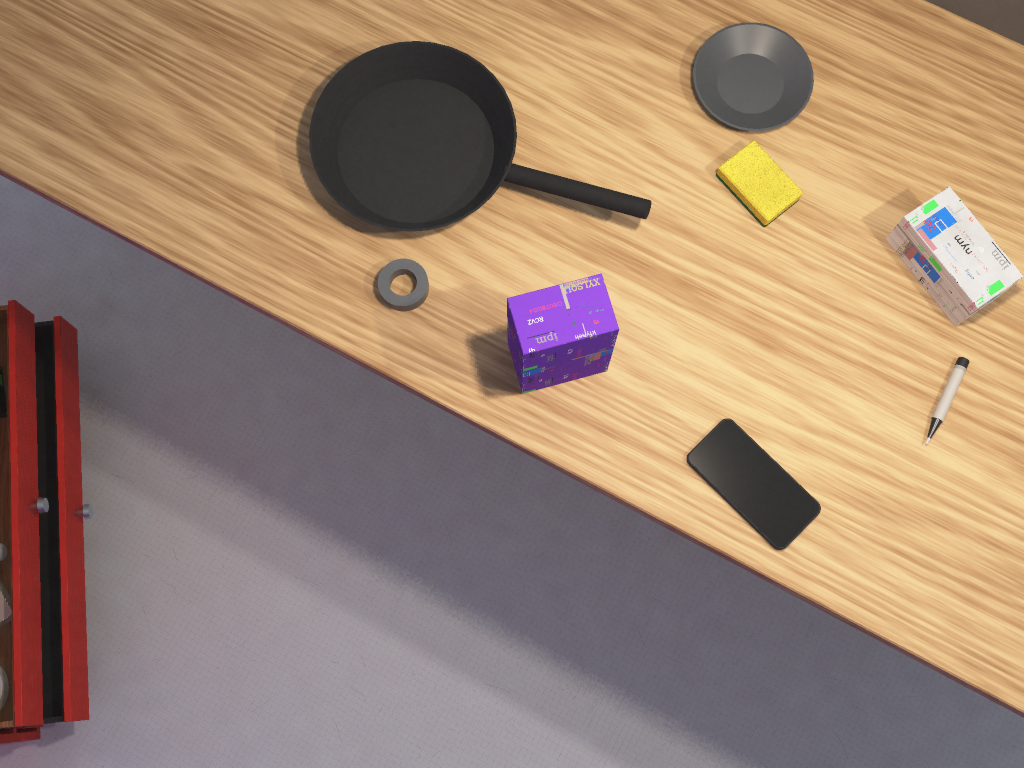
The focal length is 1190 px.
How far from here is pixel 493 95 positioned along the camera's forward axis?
4.579 feet

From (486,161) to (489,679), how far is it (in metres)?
1.06

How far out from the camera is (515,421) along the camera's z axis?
52.34 inches

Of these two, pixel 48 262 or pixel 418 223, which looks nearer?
pixel 418 223

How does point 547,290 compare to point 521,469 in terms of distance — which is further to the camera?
point 521,469

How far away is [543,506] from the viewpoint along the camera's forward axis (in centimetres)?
219.0

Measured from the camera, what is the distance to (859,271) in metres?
1.37

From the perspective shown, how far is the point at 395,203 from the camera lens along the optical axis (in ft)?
4.56

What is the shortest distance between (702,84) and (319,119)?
1.493 feet

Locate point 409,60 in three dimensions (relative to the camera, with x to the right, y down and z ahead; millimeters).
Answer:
(-122, -385, 1413)

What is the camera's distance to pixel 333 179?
4.519 ft

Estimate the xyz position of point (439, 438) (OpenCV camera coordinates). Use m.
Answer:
(-0.136, 0.102, 2.222)

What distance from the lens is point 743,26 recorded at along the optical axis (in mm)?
1428

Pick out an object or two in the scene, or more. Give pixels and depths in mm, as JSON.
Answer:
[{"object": "marker", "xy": [947, 395], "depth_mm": 1322}]

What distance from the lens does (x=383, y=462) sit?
221.1cm

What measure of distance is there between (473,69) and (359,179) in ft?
0.61

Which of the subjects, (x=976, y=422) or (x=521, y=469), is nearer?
(x=976, y=422)

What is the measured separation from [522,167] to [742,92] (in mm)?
292
